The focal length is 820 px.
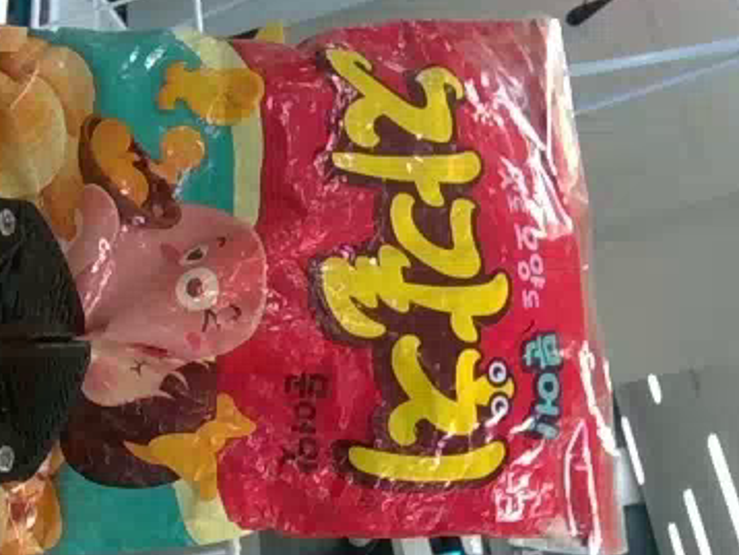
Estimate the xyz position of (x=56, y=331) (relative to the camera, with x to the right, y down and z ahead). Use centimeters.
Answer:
(-6.3, 1.1, 16.3)

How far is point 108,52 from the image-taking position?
20.9cm

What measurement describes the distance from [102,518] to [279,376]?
5.8 cm

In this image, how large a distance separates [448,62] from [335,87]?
0.135 ft

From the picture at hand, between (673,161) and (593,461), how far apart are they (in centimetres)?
126.1

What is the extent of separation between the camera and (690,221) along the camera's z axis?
137.0 cm

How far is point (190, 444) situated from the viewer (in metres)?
0.191

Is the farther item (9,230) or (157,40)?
(157,40)

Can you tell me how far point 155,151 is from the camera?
0.200 m

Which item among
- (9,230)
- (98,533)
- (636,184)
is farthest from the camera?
(636,184)

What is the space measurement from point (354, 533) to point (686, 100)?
1383mm

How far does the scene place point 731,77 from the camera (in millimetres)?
1413

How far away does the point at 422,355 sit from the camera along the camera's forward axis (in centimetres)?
20.0

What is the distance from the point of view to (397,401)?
0.646 ft

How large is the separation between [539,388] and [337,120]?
0.088 m

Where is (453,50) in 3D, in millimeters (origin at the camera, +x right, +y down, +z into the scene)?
(24, -66, 241)

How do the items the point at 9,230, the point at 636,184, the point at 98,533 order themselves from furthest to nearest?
the point at 636,184 > the point at 98,533 > the point at 9,230

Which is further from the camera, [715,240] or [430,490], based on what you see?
[715,240]

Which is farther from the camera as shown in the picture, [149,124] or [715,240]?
[715,240]

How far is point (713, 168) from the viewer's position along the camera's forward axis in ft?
4.448

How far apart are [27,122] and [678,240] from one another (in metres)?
1.364

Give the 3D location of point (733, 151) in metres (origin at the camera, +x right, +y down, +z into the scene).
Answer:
(0.598, -0.206, 1.358)

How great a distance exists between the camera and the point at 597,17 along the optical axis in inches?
61.00
